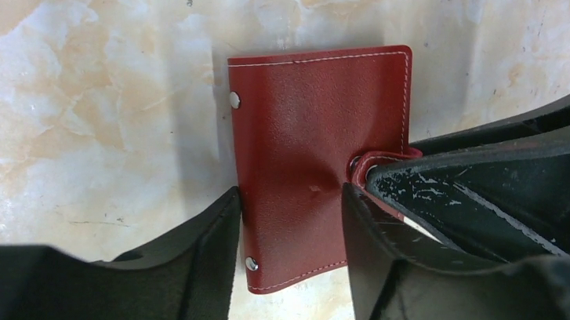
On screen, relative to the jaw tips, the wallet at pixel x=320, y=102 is higher.
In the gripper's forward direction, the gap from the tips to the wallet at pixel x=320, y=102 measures 2 centimetres.
